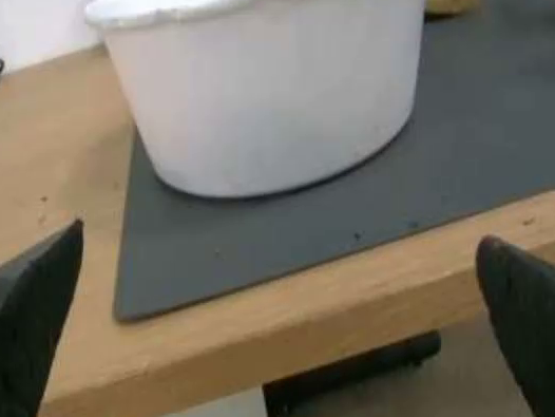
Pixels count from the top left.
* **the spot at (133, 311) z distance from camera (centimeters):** 24.2
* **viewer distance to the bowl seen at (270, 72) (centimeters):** 26.1
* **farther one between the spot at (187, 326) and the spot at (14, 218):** spot at (14, 218)
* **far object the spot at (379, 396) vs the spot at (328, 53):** spot at (379, 396)
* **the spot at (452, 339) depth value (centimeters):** 134.6
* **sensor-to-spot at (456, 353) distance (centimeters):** 131.3
